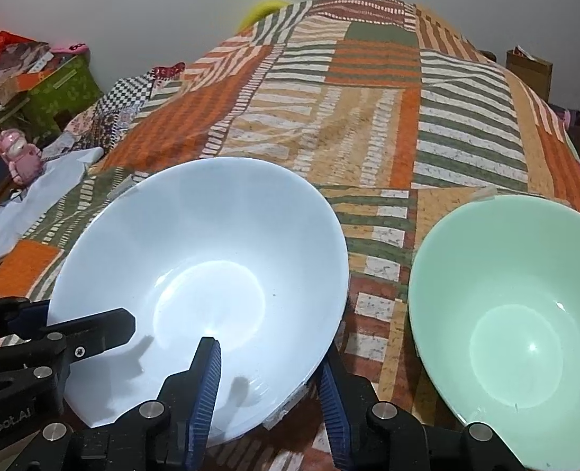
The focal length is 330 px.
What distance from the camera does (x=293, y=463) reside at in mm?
112

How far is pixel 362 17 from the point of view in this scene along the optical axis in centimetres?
46.6

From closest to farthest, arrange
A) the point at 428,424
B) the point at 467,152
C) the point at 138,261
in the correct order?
the point at 428,424 < the point at 138,261 < the point at 467,152

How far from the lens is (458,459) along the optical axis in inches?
2.35

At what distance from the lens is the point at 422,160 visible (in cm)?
28.5

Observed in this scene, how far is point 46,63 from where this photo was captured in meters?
1.18

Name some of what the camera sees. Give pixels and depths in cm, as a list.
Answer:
- green bowl [538, 332]: 14.0 cm
- patterned bedspread [326, 104]: 34.4 cm

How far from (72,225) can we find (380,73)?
395mm

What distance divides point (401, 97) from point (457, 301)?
257 millimetres

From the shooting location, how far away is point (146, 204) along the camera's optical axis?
172 mm

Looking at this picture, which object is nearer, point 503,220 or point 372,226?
point 503,220

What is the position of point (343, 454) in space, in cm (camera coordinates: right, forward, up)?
(1.4, 6.6, -5.2)

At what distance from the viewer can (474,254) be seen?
153 mm

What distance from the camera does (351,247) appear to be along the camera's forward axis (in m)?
0.19

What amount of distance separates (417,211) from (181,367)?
172 millimetres

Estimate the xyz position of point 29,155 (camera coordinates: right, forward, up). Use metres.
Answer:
(-0.801, 0.765, 0.280)

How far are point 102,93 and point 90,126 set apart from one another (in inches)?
34.24

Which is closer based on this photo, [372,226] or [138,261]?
[138,261]
